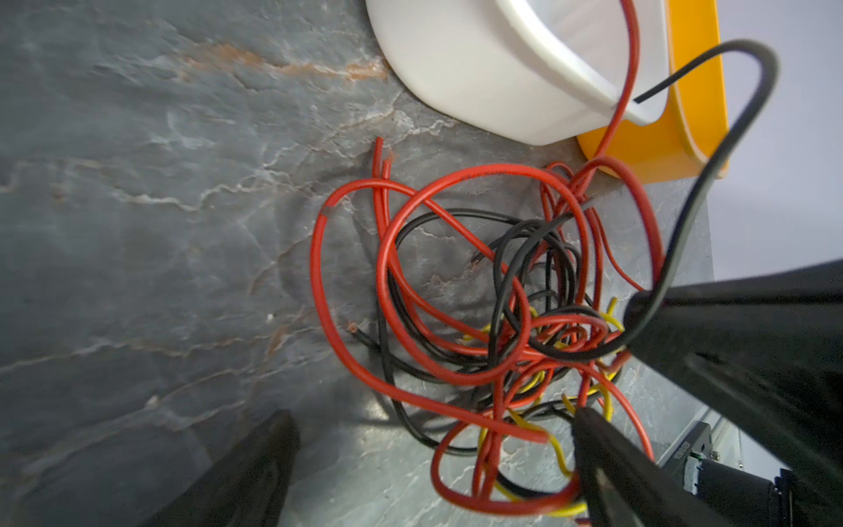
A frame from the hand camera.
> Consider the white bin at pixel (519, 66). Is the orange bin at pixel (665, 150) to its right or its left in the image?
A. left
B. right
B.
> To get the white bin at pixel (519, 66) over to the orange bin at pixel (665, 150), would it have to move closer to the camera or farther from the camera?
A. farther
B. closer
A.
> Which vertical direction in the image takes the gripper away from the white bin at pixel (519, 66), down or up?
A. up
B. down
B.
